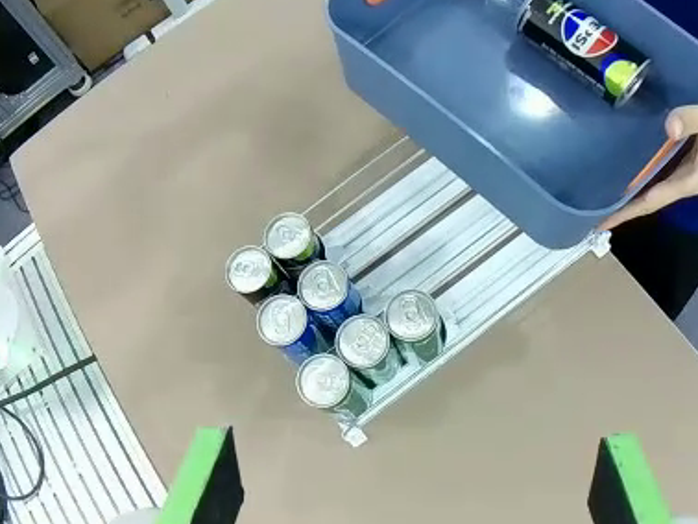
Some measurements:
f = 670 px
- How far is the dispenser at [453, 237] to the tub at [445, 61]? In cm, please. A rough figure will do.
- About 26 cm
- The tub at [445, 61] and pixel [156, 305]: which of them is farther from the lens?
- Pixel [156, 305]
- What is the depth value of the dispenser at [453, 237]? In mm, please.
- About 789 mm
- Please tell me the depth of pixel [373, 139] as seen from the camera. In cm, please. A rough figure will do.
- About 86 cm
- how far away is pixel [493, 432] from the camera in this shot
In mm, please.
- About 711 mm
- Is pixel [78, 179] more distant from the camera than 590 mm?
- Yes
